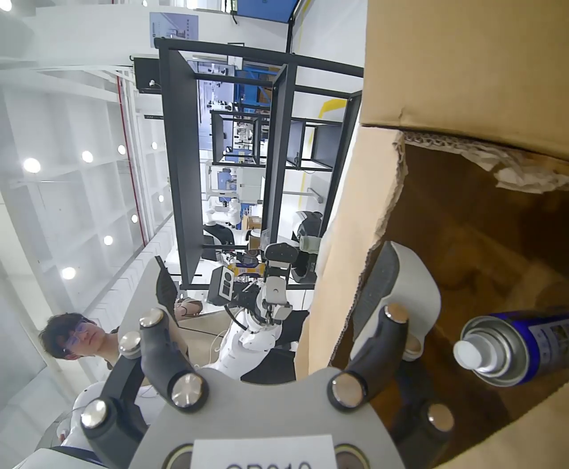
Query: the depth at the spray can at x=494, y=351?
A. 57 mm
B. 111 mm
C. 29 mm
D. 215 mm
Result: B. 111 mm
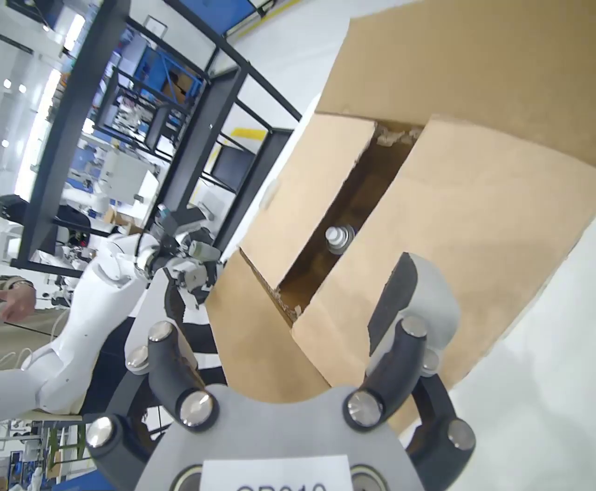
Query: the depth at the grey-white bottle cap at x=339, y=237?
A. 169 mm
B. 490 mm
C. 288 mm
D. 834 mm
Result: C. 288 mm
